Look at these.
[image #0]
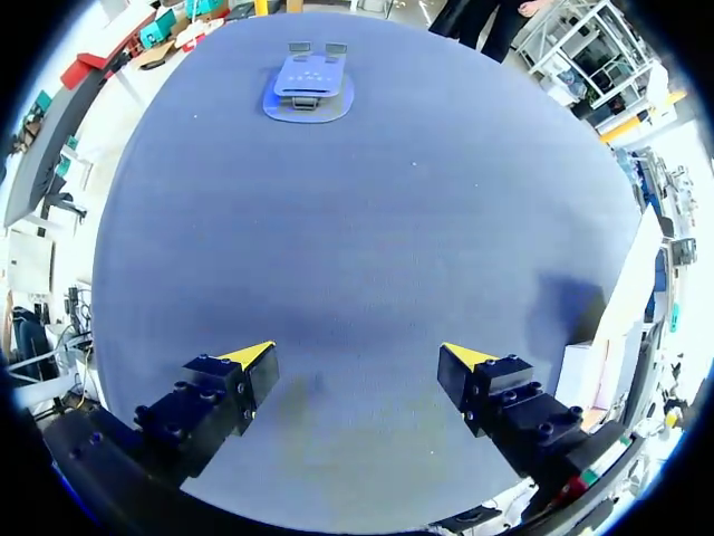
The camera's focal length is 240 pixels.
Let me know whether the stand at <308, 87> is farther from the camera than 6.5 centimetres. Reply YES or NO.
YES.
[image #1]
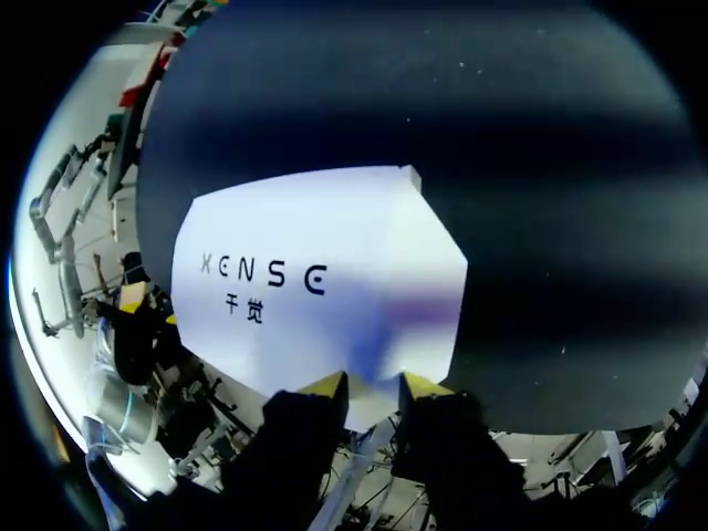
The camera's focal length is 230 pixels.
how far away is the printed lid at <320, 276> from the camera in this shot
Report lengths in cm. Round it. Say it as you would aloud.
Twelve centimetres.
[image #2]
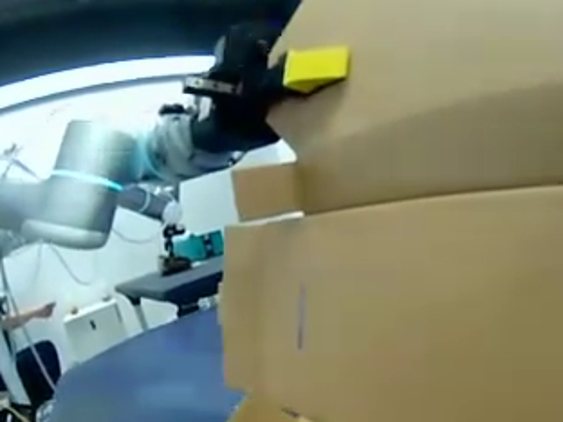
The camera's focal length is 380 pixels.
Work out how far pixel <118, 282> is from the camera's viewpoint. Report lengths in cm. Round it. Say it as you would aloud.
Two hundred ninety-two centimetres.
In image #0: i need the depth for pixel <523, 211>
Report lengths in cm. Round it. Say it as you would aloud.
Twenty centimetres.
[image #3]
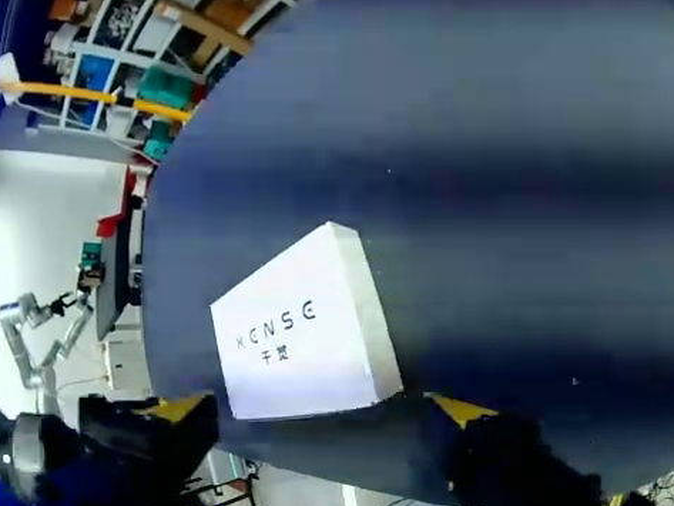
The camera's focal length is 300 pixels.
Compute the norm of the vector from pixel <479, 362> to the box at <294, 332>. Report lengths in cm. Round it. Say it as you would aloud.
Fifteen centimetres.
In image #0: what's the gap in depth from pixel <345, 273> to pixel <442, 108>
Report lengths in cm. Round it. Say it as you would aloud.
Three centimetres.
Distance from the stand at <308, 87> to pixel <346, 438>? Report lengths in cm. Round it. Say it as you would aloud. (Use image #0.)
Twenty-nine centimetres.
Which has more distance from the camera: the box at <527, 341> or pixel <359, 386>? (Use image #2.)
Pixel <359, 386>.
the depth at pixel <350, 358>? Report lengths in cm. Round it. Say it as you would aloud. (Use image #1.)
Eleven centimetres.
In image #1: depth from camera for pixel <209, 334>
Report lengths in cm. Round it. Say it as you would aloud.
Fourteen centimetres.
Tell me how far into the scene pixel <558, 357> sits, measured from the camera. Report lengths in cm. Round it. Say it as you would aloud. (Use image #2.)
Ten centimetres.
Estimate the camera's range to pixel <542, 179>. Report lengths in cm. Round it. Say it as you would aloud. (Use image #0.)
Twenty-one centimetres.
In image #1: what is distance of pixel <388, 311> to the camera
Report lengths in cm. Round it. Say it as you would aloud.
Eleven centimetres.
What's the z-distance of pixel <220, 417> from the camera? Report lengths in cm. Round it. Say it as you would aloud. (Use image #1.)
Two hundred twenty-five centimetres.
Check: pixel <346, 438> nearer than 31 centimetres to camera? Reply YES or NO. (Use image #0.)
YES.
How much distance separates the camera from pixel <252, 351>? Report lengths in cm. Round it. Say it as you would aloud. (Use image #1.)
Thirteen centimetres.
